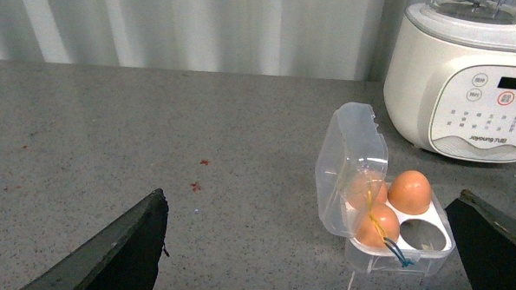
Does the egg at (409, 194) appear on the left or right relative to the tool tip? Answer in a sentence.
Relative to the end effector, the egg at (409, 194) falls on the right.

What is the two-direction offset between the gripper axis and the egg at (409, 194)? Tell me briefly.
Shift 124 millimeters right and 158 millimeters down.

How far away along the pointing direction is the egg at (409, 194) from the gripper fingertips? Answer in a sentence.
Ignoring sideways offset, the egg at (409, 194) is ahead of the fingertips along the tool axis by 188 millimeters.

